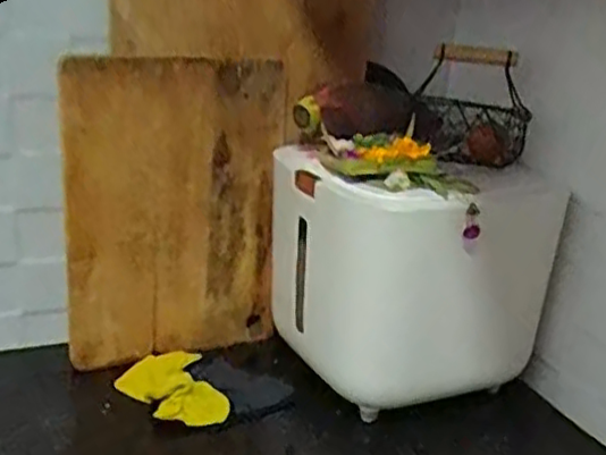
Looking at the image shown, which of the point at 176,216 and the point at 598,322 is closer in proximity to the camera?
the point at 598,322

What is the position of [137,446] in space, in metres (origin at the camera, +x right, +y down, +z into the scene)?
(-0.161, 0.214, 0.738)

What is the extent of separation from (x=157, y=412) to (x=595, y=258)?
48.8cm

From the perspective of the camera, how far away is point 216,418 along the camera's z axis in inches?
30.77

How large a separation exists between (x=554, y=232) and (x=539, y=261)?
36 mm

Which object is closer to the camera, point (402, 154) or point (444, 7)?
point (402, 154)

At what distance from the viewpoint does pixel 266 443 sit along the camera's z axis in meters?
0.762

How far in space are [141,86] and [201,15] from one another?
0.140m

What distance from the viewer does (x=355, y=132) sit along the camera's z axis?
0.828 m

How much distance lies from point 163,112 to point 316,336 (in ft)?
1.010

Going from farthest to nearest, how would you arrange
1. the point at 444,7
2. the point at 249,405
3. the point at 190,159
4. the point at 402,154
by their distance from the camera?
1. the point at 444,7
2. the point at 190,159
3. the point at 249,405
4. the point at 402,154

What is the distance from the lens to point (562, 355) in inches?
31.66

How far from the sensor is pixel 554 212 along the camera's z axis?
0.802 meters

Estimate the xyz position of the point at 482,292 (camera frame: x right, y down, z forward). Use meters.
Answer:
(0.183, 0.066, 0.768)

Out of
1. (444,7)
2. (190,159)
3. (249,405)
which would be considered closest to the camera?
(249,405)

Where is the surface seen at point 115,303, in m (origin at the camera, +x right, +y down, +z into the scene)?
(-0.223, 0.091, 0.904)

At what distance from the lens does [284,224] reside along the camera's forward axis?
2.775 feet

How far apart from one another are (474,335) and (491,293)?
4.9 cm

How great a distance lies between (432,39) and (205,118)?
0.346m

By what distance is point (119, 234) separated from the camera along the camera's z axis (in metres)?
0.899

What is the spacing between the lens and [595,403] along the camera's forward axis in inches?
30.25

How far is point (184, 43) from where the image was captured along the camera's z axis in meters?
0.943
